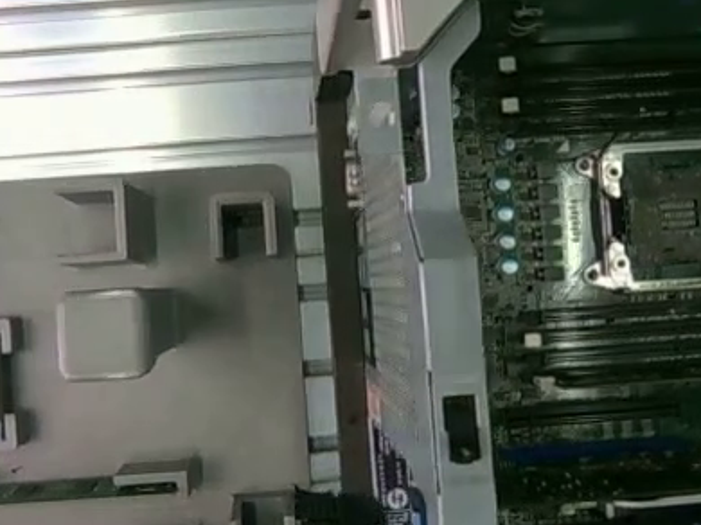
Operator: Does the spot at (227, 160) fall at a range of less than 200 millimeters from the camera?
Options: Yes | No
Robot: No
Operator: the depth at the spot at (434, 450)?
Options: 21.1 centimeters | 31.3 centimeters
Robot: 21.1 centimeters
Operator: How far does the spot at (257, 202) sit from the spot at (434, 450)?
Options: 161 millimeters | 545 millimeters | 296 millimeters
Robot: 161 millimeters
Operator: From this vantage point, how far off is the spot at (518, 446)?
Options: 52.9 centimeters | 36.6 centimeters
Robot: 36.6 centimeters
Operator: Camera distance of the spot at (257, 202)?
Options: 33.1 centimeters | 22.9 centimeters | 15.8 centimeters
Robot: 33.1 centimeters
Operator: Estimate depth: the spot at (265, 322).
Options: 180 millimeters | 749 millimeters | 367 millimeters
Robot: 367 millimeters
